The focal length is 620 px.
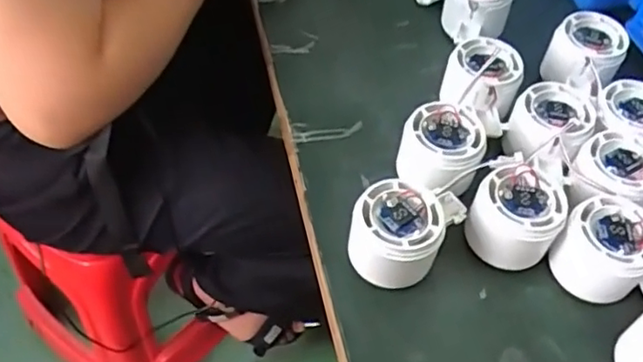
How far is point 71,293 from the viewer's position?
0.84m

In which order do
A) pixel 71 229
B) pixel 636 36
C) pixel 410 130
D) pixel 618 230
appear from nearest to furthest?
pixel 618 230 → pixel 410 130 → pixel 636 36 → pixel 71 229

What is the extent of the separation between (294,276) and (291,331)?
292 millimetres

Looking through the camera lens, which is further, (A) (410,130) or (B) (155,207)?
(B) (155,207)

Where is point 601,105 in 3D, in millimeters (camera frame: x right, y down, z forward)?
(213, -57, 470)

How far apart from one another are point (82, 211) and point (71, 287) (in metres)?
0.23

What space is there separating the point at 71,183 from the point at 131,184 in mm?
59

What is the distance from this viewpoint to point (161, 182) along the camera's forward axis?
26.34 inches

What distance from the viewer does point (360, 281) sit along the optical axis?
428mm

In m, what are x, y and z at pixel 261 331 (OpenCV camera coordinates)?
(-0.095, 0.239, 0.982)

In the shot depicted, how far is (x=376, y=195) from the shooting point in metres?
0.40

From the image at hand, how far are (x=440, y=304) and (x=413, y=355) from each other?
0.04 m

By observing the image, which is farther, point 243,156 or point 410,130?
point 243,156

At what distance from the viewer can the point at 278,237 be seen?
67.7cm

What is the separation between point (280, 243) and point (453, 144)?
0.29 m

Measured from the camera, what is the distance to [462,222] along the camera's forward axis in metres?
0.43

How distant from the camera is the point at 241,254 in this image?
0.72 meters

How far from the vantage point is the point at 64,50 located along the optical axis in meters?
0.42

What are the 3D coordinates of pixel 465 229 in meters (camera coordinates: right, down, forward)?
(0.100, 0.034, 0.430)

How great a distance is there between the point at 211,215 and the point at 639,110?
1.423 ft

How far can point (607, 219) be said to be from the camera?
40.6 cm

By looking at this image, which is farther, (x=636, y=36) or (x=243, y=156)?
(x=243, y=156)

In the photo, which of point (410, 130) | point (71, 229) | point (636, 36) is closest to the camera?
point (410, 130)
